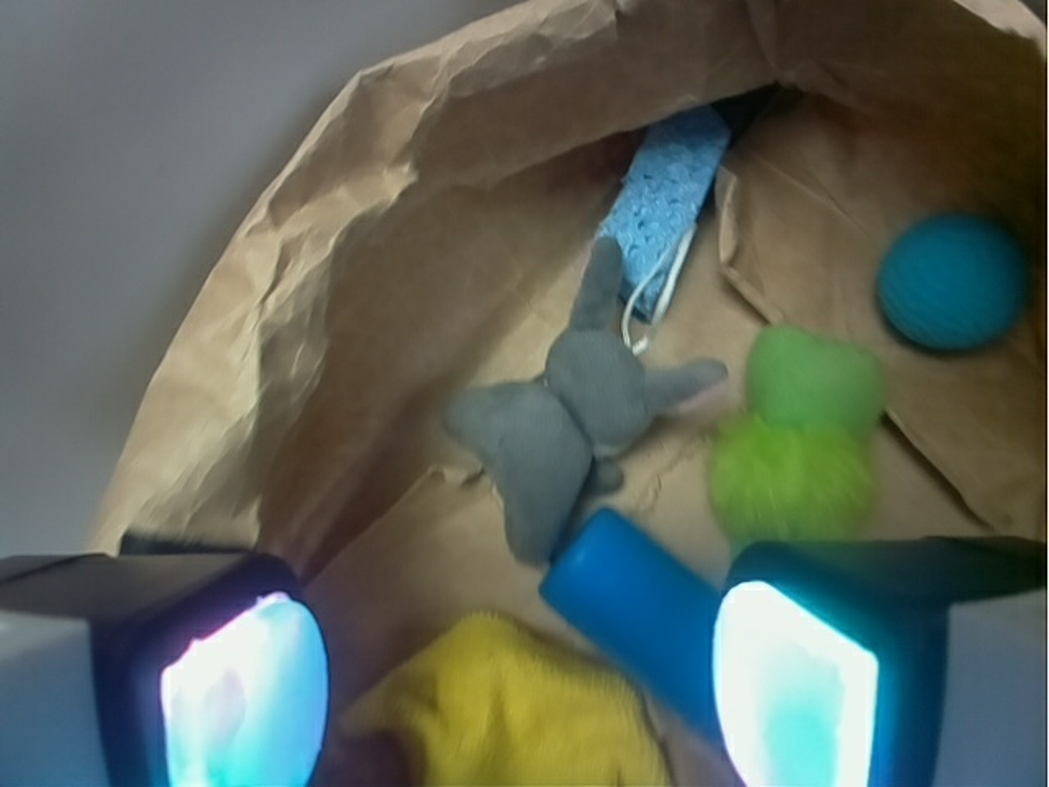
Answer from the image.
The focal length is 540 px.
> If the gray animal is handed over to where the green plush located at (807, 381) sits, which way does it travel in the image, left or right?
Right.
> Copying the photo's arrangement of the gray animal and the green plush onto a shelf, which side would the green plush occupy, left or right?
Right.
